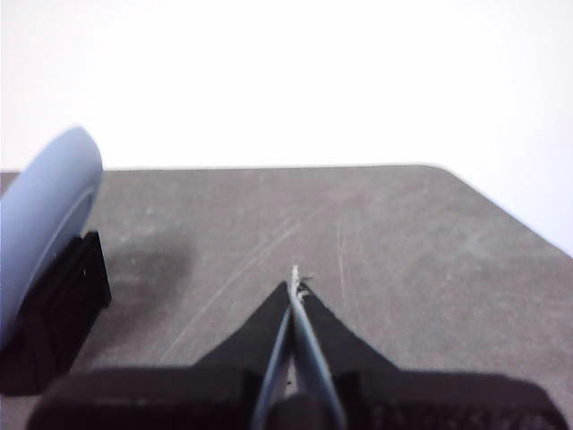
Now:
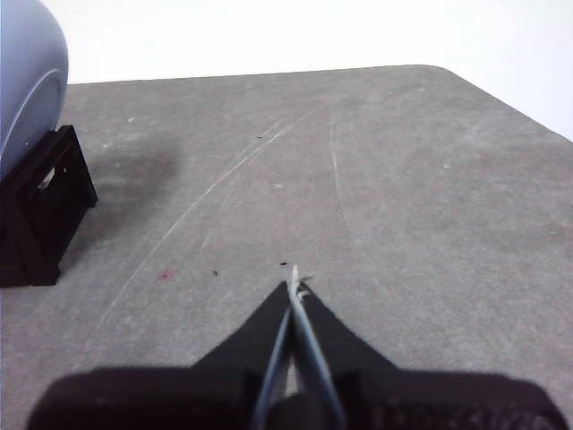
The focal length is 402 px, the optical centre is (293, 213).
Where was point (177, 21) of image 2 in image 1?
[200, 119]
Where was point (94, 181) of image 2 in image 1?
[110, 279]
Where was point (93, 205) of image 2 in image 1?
[107, 305]
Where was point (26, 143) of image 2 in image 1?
[54, 256]
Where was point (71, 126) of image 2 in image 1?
[96, 233]
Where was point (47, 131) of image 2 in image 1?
[74, 237]
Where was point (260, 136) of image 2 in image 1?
[270, 234]
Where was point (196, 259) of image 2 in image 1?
hidden
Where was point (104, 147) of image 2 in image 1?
[121, 241]
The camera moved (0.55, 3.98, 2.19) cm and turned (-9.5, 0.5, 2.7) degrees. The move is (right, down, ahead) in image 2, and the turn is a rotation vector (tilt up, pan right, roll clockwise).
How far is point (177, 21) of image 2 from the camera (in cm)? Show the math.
In image 1: (200, 119)
Lens distortion: small
Without the rotation = (200, 119) rotated by (9.5, -0.5, -2.7) degrees = (185, 50)
Shift in y = 50 - 21 = 29 px
Pixels from centre = 50 - 213 = -163 px
Depth = (focal length * move down - pixels from centre * move ahead) / shift = (402 * 3.98 - (-163) * 2.19) / 29 = (1599.96 - (-356.97)) / 29 = 1956.93 / 29 = 67.5 cm
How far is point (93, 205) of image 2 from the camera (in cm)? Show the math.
In image 1: (107, 305)
Lens distortion: small
Without the rotation = (107, 305) rotated by (9.5, -0.5, -2.7) degrees = (110, 246)
Shift in y = 246 - 205 = 41 px
Pixels from centre = 246 - 213 = 33 px
Depth = (focal length * move down - pixels from centre * move ahead) / shift = (402 * 3.98 - 33 * 2.19) / 41 = (1599.96 - 72.27) / 41 = 1527.69 / 41 = 37.3 cm
